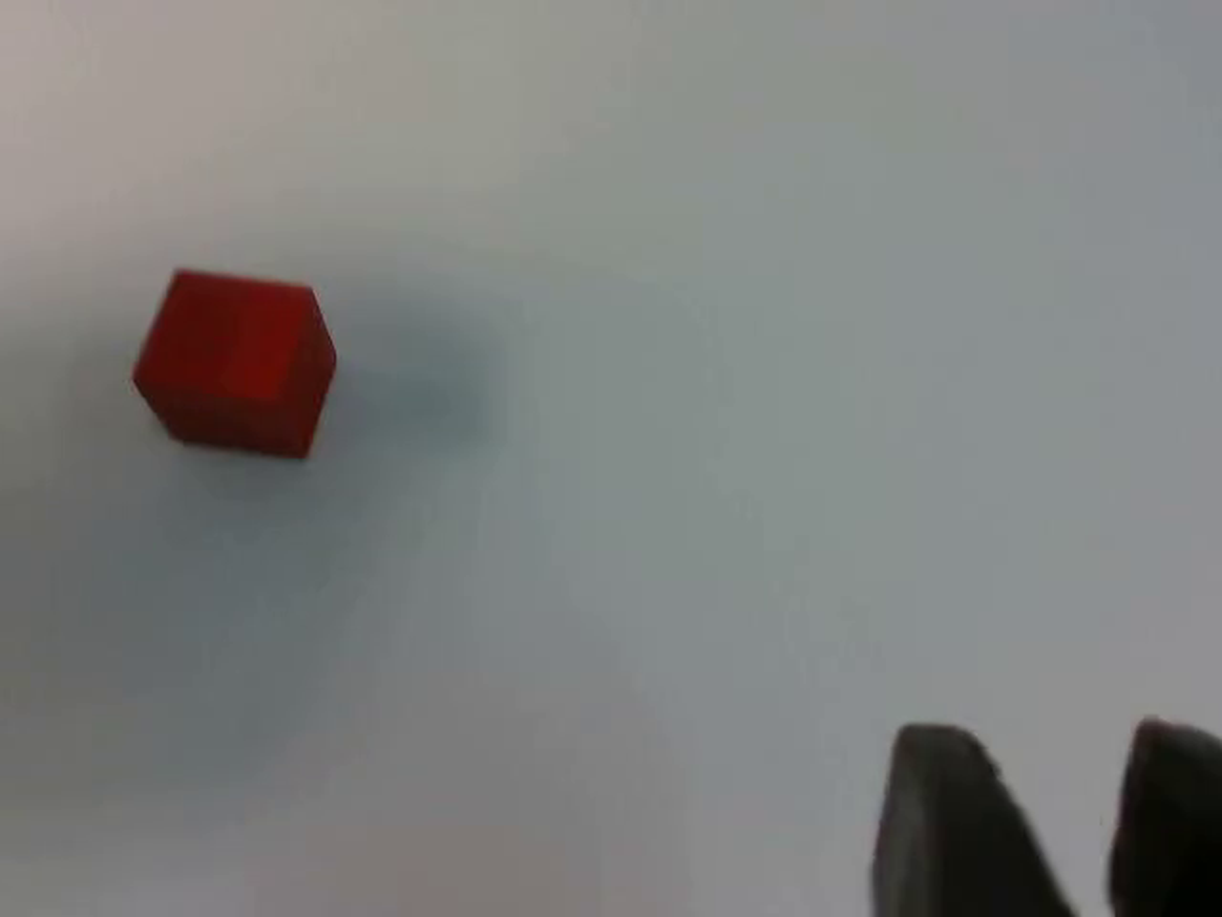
### need width of the cube
(Unit: inches)
Somewhere near 2.6 in.

